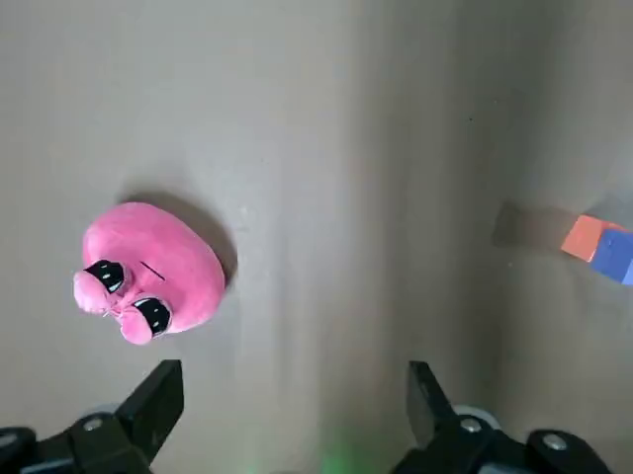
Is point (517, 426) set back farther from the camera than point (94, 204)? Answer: yes
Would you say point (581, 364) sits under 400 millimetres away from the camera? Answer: no
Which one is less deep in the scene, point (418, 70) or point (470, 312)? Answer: point (418, 70)
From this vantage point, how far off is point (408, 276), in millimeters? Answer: 607
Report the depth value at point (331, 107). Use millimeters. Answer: 533
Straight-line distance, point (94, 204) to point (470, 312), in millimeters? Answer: 608
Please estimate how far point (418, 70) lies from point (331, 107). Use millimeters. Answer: 128
